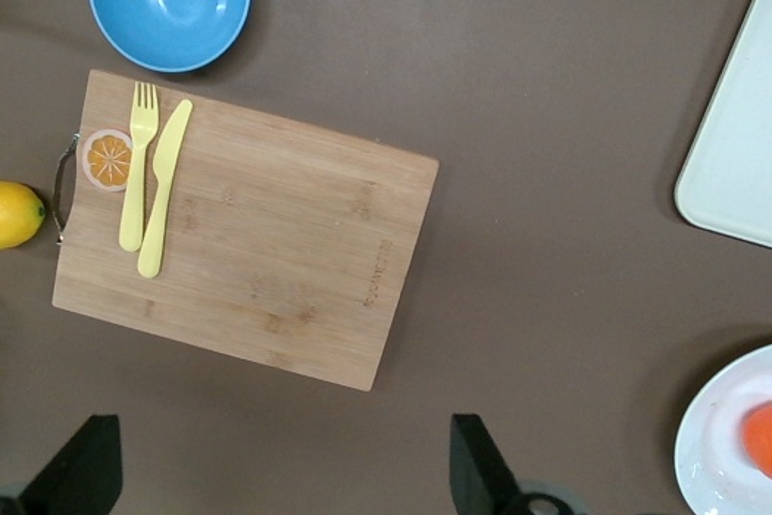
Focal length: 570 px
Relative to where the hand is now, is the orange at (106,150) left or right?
left

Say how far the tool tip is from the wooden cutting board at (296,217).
37.3 centimeters

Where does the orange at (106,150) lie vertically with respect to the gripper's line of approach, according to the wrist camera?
up: 8.7 centimeters

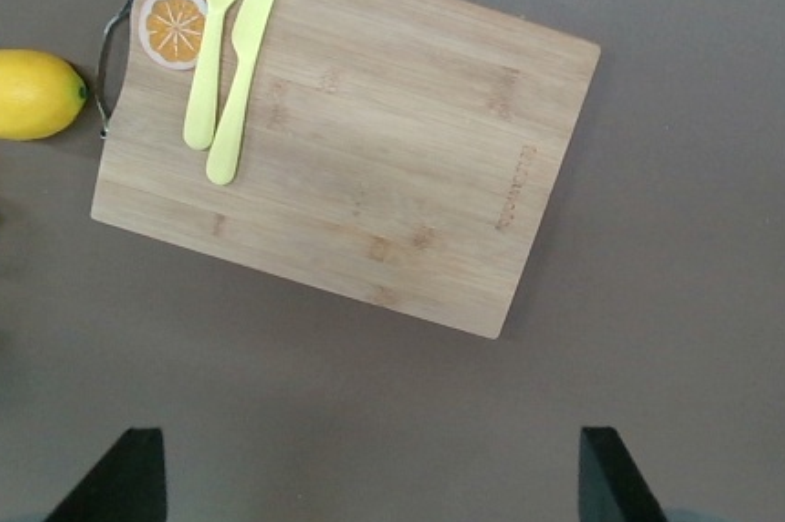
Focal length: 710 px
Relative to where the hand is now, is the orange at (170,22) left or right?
left

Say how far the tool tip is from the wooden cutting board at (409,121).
36.7 centimeters

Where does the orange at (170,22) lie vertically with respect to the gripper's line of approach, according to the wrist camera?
up: 14.1 centimeters

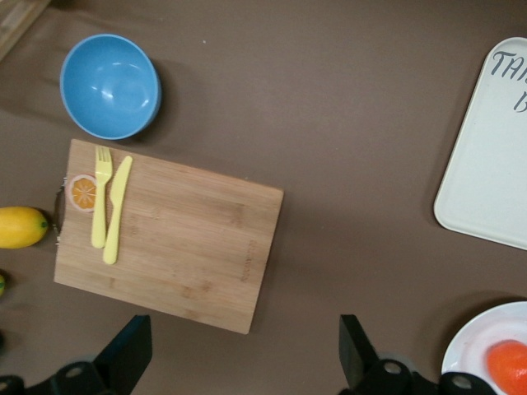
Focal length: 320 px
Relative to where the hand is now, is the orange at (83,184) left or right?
left

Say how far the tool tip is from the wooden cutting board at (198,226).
33.1 centimeters

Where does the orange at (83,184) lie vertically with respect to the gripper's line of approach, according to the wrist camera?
up: 5.9 centimeters

